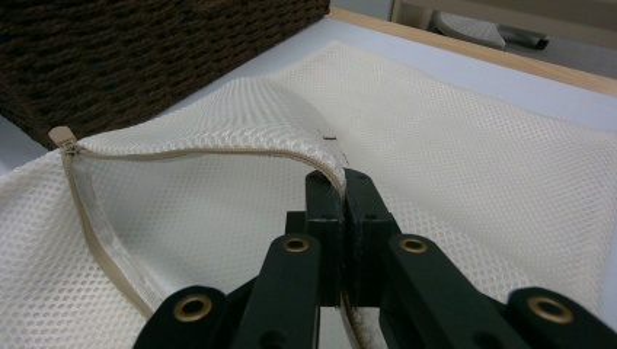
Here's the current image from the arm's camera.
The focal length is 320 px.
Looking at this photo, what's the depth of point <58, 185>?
about 0.166 meters

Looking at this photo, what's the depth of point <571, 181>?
about 0.226 meters

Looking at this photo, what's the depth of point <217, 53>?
about 0.312 meters

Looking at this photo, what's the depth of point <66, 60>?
about 0.212 meters

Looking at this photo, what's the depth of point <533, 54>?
about 1.617 meters

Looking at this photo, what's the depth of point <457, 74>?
about 0.335 meters

